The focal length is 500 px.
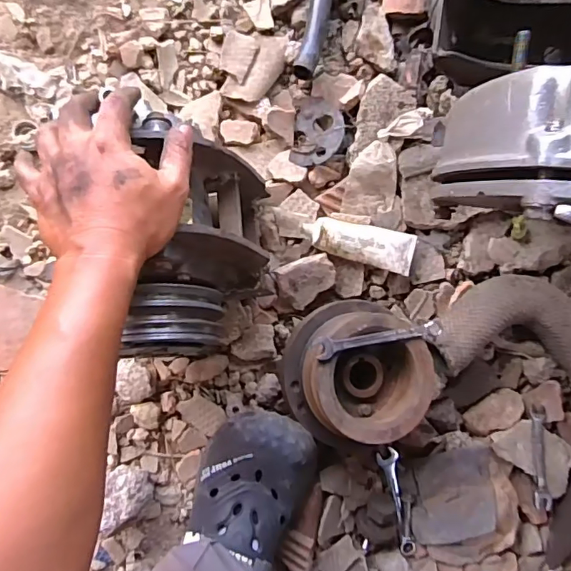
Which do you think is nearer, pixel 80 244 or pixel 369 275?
pixel 80 244

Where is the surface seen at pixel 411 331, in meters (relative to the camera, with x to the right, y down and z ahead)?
(0.126, 0.046, 0.496)

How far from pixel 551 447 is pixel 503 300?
20.9 centimetres

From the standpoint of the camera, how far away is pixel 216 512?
1.642ft

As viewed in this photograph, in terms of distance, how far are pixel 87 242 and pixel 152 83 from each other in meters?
0.293

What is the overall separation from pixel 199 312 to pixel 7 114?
0.325m

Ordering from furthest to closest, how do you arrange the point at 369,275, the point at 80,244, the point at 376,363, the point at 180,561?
the point at 369,275 → the point at 376,363 → the point at 180,561 → the point at 80,244

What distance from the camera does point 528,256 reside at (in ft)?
1.890

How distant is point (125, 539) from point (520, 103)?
0.569 metres

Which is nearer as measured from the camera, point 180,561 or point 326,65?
point 180,561

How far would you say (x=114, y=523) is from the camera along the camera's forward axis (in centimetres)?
50.0

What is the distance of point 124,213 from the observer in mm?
331

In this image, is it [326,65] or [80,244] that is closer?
[80,244]

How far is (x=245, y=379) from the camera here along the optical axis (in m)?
0.565

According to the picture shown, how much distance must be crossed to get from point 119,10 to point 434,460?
2.007 feet

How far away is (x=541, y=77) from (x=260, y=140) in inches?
14.43

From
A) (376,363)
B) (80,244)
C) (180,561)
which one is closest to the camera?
(80,244)

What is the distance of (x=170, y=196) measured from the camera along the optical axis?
348 millimetres

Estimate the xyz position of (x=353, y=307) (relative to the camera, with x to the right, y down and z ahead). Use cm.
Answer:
(7.4, 2.4, 53.7)

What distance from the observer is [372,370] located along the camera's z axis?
1.717ft

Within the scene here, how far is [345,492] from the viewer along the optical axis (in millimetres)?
562

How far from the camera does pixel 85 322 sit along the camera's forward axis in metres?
0.295

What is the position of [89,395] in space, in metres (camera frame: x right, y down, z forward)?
(-0.111, 0.063, 0.281)
